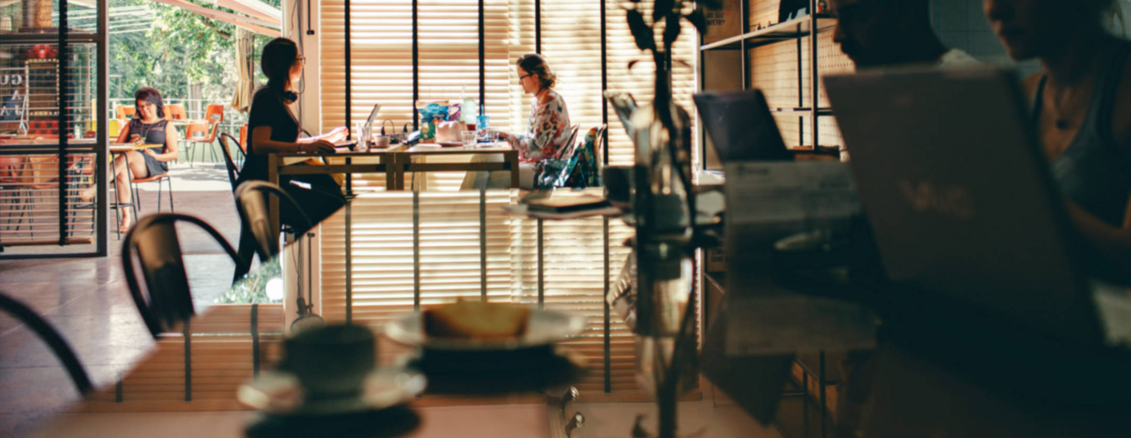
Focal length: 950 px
Give the true size of the open laptop screen at 963,193 along its longest axis. Measure in centimeters. 39.6
Camera-to-wooden table at 394,164 range? Measure in centimeters. 483.6
I'm wondering whether the coffee mug on table at 330,360 is less wide than 20cm. Reply YES or NO. YES
Find the bigger object: the plate with pastry at 484,326 or the wooden table at 394,164. wooden table
Distance from camera: which is greater, the open laptop screen at 963,193 or the laptop at 741,126? laptop
